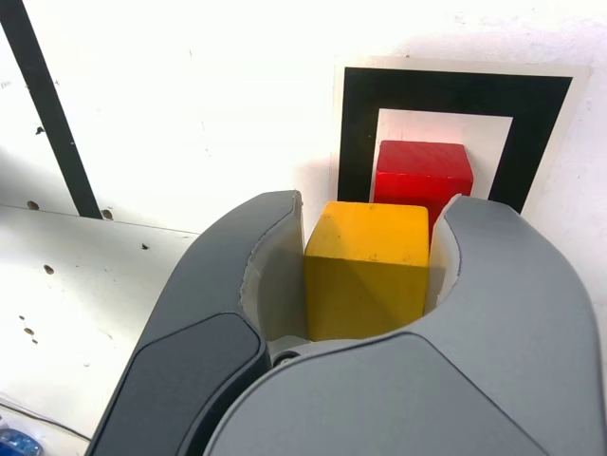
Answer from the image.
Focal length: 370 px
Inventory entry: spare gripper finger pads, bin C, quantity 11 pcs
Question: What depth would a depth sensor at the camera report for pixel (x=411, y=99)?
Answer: That's 17.4 cm.

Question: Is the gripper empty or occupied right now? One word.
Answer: Occupied

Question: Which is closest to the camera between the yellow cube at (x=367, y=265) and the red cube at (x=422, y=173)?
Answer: The yellow cube is closer.

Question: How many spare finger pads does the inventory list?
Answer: 11 pcs

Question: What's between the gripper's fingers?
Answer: There's a yellow block between the fingers.

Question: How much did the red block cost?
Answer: The photo doesn't show a price, so I can't tell.

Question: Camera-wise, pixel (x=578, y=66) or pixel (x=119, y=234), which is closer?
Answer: Pretty sure it's pixel (x=578, y=66).

